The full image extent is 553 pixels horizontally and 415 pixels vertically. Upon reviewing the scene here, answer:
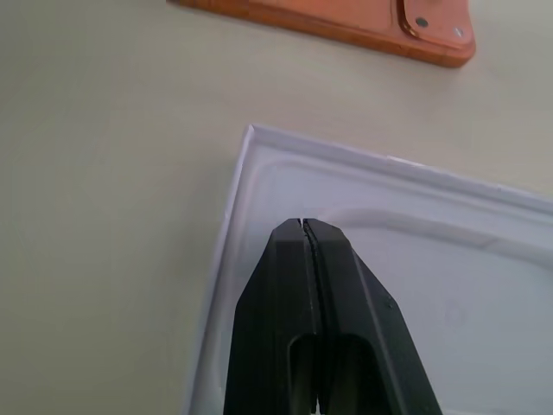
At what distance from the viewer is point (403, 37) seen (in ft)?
0.57

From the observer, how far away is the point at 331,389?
0.199 ft

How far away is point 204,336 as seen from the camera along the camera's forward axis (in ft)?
0.30

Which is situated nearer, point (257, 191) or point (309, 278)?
point (309, 278)

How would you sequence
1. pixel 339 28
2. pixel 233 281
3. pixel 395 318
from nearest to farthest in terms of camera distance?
pixel 395 318 → pixel 233 281 → pixel 339 28

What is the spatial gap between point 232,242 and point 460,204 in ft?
0.28

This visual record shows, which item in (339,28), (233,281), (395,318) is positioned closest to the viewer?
(395,318)

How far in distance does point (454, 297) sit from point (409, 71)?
0.393 ft

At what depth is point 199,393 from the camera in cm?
8.4

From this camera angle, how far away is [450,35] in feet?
0.58

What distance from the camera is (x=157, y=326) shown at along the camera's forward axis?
9.4 cm

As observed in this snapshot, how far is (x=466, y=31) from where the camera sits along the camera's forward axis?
0.596 ft

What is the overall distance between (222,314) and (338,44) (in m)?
0.14

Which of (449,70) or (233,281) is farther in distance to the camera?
(449,70)

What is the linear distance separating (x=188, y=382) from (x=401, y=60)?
176 mm

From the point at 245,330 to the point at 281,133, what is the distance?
0.241ft

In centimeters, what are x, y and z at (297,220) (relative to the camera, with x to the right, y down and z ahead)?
(0.7, 0.4, 9.3)

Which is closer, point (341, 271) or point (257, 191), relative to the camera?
point (341, 271)

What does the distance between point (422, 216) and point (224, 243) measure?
0.227ft

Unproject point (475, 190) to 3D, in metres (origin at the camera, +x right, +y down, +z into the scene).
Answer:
(0.077, -0.006, 0.127)

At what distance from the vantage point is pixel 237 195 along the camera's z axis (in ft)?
0.37

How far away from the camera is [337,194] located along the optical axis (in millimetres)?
116

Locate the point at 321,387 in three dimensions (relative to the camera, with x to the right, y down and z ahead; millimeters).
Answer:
(9, 33, 61)
